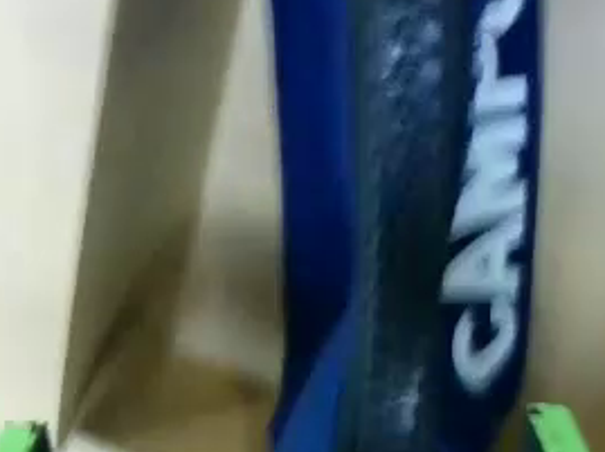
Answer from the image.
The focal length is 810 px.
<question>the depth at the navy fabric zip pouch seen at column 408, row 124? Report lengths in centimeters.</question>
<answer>It's about 16.8 cm away.</answer>
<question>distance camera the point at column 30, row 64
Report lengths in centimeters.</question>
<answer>That's 19.1 cm.</answer>
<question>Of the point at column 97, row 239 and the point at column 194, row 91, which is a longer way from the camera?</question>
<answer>Probably the point at column 194, row 91.</answer>
